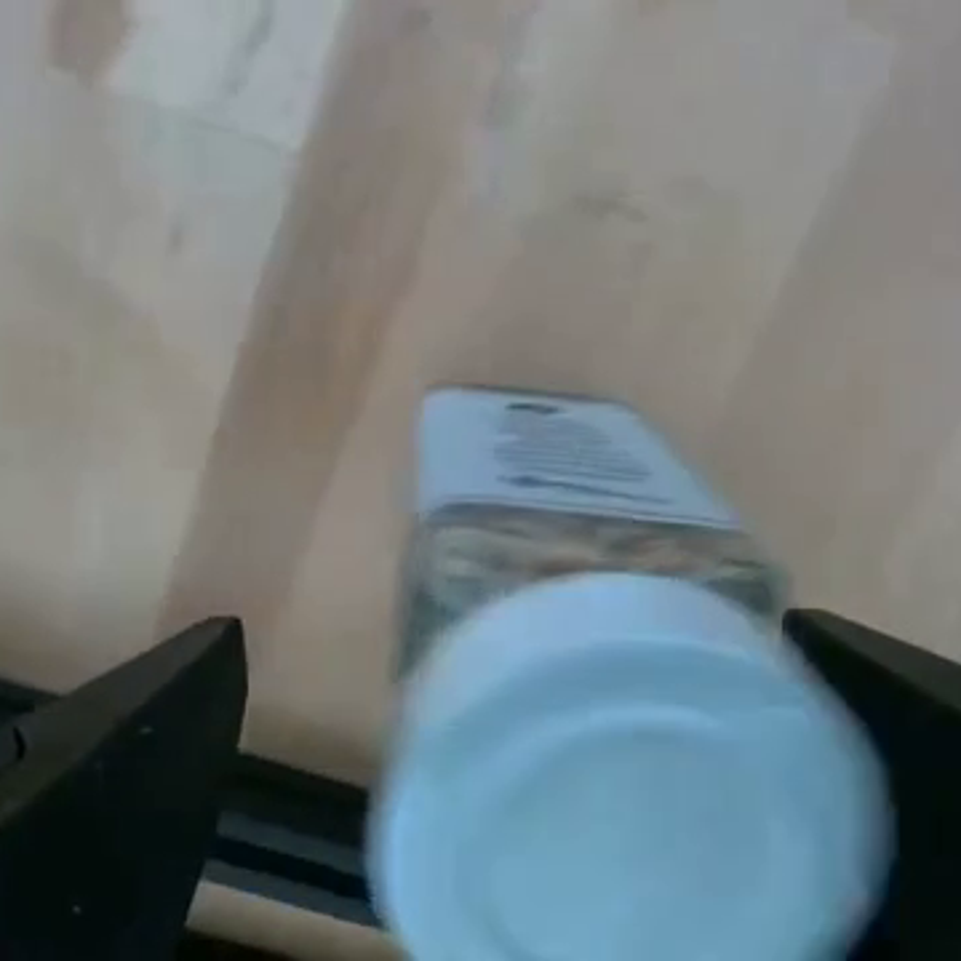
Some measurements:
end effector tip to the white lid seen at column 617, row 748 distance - 4cm
